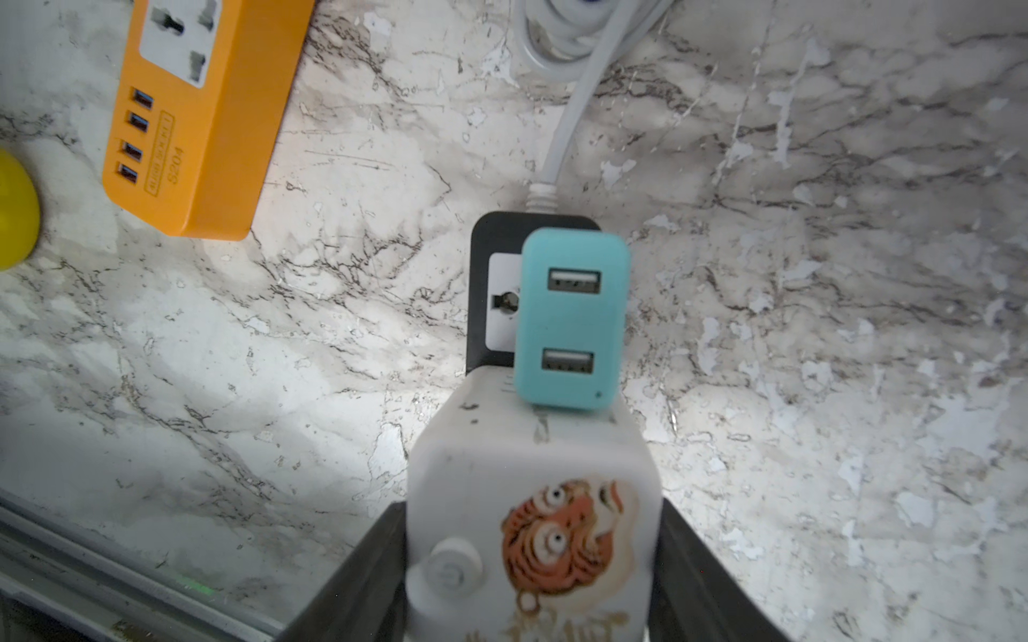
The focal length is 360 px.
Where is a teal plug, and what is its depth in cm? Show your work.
Location: (576, 264)
Edges: (519, 315), (624, 322)
Size in the image = sqrt((624 - 519)^2 + (322 - 315)^2) = 105 px
True size ≈ 2.5 cm
Distance from the camera = focal length * true size / size in the image = 360 * 2.5 / 105 = 8.6 cm
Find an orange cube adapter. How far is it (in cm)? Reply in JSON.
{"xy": [212, 54], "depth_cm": 14.6}
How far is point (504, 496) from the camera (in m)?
0.077
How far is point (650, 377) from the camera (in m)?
0.162
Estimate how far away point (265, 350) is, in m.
0.195
